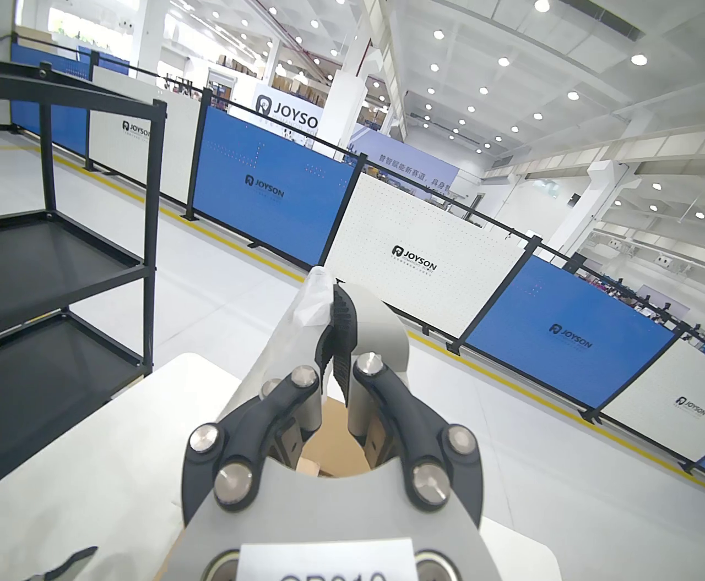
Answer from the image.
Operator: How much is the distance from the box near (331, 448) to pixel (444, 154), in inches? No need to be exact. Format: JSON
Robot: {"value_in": 282}
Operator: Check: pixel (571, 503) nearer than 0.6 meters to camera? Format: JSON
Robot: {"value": false}
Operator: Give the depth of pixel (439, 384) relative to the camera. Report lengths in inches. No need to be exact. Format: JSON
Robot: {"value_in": 76}
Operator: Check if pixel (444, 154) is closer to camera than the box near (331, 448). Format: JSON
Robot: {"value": false}
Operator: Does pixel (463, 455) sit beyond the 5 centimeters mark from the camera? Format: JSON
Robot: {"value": true}
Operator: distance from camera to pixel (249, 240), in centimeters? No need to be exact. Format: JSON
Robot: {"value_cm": 260}
